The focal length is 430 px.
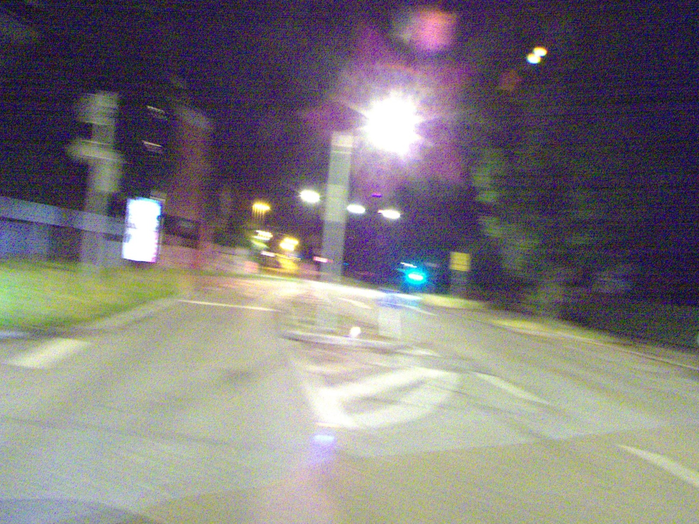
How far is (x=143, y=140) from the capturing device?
685 inches

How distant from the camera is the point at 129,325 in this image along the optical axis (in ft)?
26.2

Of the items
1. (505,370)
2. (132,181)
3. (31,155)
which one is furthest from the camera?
(132,181)

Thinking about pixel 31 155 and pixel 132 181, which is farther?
pixel 132 181

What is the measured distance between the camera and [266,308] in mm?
13545

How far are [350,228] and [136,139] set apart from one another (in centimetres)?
4721

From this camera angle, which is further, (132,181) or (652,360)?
(132,181)

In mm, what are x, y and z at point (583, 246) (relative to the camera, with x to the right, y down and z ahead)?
(7543, -479, 13731)

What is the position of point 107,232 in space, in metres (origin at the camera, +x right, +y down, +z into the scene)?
(-16.35, -1.90, 29.59)

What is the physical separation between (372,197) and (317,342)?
72.4 m

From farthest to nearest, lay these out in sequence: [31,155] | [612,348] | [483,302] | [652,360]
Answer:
[483,302] → [31,155] → [612,348] → [652,360]

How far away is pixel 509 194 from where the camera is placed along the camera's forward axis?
16.0m

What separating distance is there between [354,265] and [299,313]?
2600 inches

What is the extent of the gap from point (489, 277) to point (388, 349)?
2446 cm

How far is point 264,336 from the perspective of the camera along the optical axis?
8.47 m

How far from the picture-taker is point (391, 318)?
14.9 metres

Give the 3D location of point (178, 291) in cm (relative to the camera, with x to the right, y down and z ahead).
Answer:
(-535, 89, 1366)

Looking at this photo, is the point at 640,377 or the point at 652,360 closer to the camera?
the point at 640,377

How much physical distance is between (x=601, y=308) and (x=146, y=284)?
17457 millimetres

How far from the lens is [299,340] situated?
27.5ft

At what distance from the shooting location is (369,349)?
836cm

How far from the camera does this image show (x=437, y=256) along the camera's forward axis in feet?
207

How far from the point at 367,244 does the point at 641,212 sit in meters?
49.8
